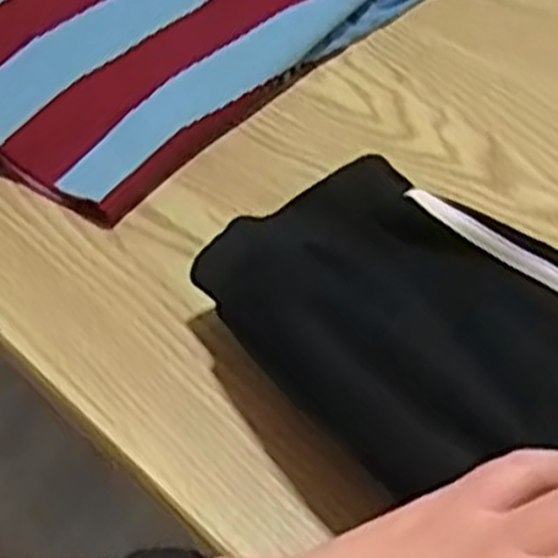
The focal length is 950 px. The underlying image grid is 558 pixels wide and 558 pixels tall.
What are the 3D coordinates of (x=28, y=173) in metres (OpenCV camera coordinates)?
(-0.144, -0.061, 0.537)

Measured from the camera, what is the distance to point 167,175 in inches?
21.17

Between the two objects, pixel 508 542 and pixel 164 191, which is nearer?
pixel 508 542

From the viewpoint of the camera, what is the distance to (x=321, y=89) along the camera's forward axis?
1.999 ft

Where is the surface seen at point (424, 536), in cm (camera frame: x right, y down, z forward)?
(4.3, 7.8, 29.8)

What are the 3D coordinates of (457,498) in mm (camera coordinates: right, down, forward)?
(55, 68, 308)

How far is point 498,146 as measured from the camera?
561mm

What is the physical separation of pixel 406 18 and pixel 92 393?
1.204 feet

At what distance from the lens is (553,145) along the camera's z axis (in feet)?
1.855

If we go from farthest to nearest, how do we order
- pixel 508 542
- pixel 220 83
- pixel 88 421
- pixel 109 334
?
pixel 220 83 → pixel 109 334 → pixel 88 421 → pixel 508 542

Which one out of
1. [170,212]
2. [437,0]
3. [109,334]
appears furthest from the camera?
[437,0]

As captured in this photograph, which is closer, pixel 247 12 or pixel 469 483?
pixel 469 483

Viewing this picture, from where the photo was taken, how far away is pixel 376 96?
60.1cm

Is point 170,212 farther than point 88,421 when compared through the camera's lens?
Yes

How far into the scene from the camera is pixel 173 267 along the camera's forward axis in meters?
0.491

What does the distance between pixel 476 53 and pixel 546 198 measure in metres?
0.147

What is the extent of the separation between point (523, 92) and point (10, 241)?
328mm

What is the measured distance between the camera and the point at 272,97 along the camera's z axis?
59.1 cm

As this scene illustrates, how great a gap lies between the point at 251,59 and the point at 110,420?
270mm

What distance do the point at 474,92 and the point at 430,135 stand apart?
53 millimetres

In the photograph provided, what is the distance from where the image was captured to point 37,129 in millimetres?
546

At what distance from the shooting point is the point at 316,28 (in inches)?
24.34

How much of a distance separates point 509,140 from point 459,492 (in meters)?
0.308
